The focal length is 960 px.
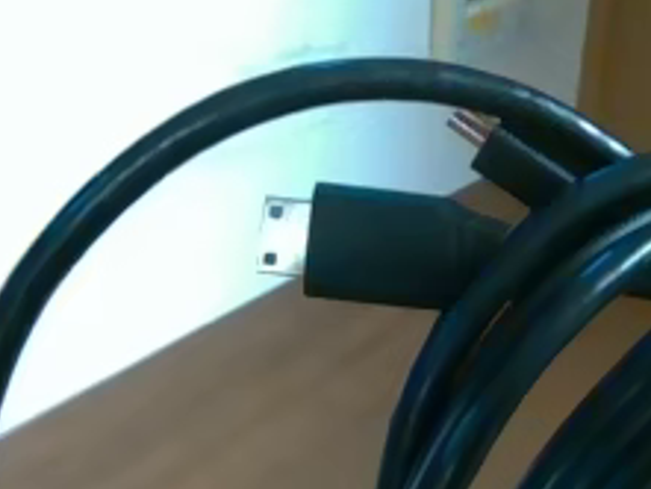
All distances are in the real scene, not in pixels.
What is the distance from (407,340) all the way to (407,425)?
0.623 meters

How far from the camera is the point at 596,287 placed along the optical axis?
4.13 inches

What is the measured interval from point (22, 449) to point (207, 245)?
0.608ft

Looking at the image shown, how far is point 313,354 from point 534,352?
0.620m

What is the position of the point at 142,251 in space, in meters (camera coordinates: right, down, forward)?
(-0.120, 0.006, 0.683)

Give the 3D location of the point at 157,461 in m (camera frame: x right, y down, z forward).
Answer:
(-0.105, 0.140, 0.633)

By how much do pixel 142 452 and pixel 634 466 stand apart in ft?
1.935

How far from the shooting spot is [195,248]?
0.715 meters

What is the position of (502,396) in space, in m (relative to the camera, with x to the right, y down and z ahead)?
(0.020, 0.017, 0.105)

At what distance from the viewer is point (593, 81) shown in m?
0.983

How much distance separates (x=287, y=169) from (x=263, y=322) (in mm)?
119

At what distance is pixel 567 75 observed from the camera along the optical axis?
968 millimetres

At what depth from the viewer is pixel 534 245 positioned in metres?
0.111

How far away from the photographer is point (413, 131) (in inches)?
32.97

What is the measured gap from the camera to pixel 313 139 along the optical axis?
754 millimetres

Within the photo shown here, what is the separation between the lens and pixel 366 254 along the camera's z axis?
0.128 metres

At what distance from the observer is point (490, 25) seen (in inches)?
32.95
